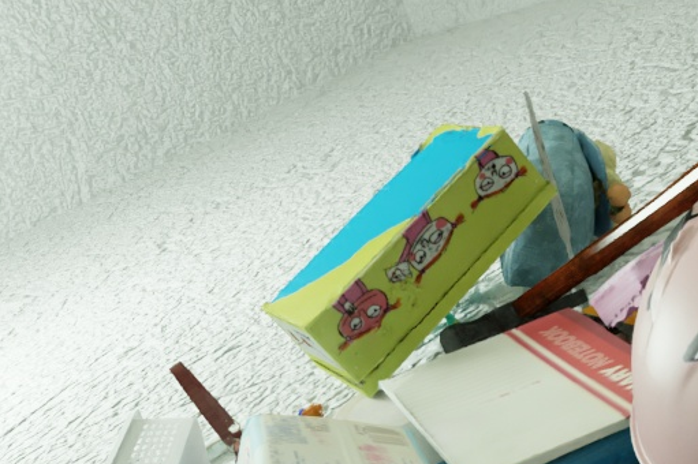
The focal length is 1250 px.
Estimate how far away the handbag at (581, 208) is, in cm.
112.9
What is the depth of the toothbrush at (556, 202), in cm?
100.6
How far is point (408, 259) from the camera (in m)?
0.936
